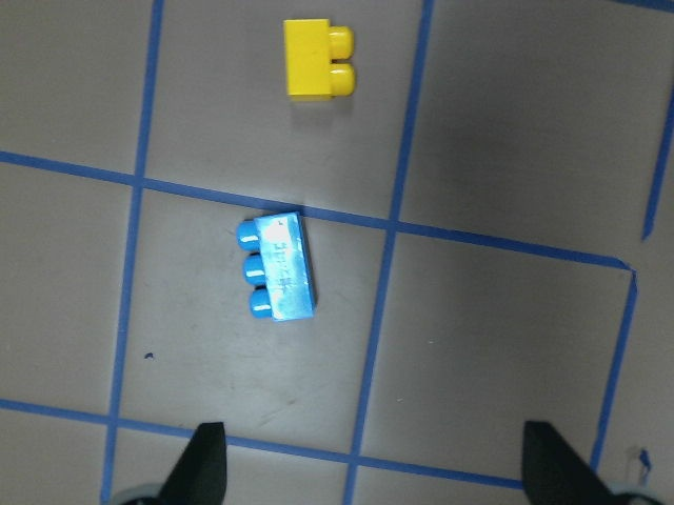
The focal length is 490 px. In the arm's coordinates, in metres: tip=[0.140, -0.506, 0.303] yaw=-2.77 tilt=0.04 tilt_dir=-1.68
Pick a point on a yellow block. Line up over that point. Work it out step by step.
Yellow block: pixel (314, 42)
Going straight down, the gripper lands at: (349, 290)
Error right in the picture ≈ -0.026 m
Error up in the picture ≈ 0.218 m
Picture right, in the arm's axes = (cos(yaw), sin(yaw)) = (cos(-2.77), sin(-2.77)) = (-0.932, -0.363)
Picture up, in the arm's axes = (-sin(yaw), cos(yaw)) = (0.363, -0.932)
Move = error right · picture right + error up · picture up = -0.026 · (-0.932, -0.363) + 0.218 · (0.363, -0.932) = (0.103, -0.194) m
Target = tip + move = (0.140, -0.506) + (0.103, -0.194) = (0.243, -0.700) m
Length of the move = √(0.103² + (-0.194)²) = 0.220 m
Already lined up (within 0.02 m)? 0.220 ≥ 0.02, so no
